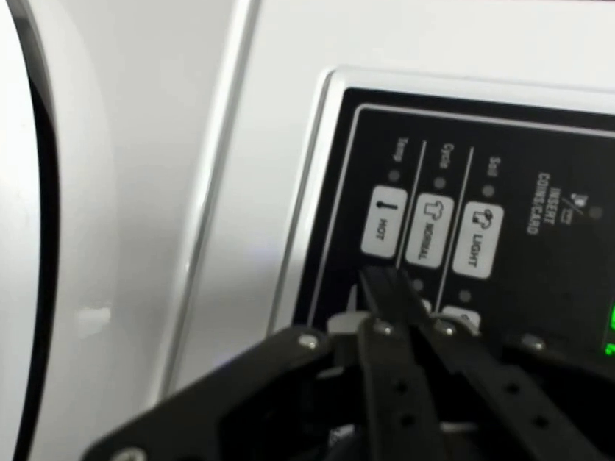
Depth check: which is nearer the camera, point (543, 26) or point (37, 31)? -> Point (543, 26)
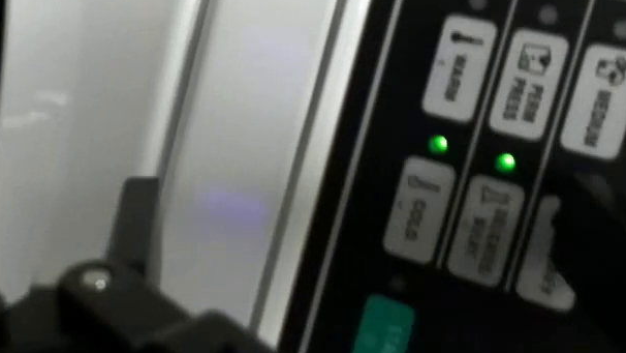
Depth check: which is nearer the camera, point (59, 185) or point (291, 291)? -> Point (291, 291)
